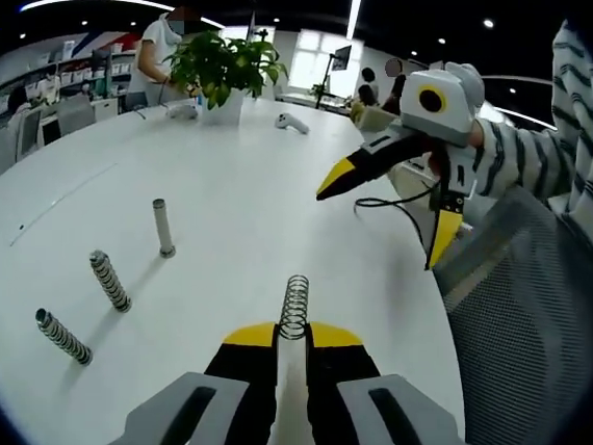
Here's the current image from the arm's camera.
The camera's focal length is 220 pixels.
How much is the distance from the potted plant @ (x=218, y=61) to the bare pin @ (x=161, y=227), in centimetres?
59.0 centimetres

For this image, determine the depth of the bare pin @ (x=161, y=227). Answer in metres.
0.170 metres

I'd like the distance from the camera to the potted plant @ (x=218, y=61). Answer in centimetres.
49.6 centimetres

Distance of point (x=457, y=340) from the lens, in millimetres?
182 millimetres

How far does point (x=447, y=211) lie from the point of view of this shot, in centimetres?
15.3 centimetres

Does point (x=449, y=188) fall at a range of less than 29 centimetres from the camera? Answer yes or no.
yes

